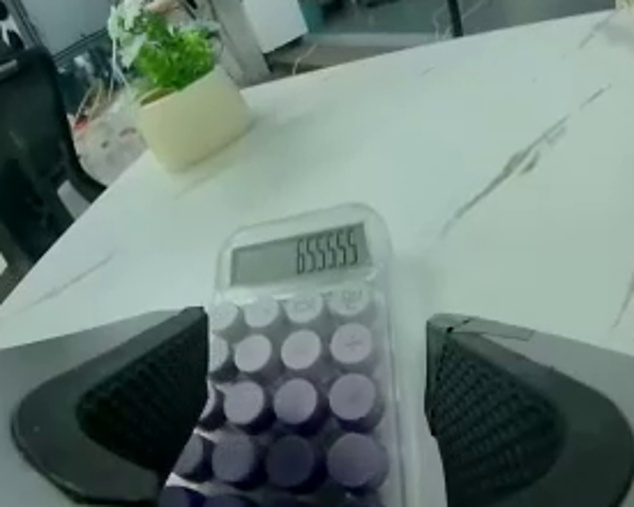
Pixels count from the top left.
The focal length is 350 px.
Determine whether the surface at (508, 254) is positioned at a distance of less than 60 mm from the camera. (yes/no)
no
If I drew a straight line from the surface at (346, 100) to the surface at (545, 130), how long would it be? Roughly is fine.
195 mm
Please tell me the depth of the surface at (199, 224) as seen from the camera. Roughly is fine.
263 mm
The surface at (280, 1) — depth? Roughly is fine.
2517 mm
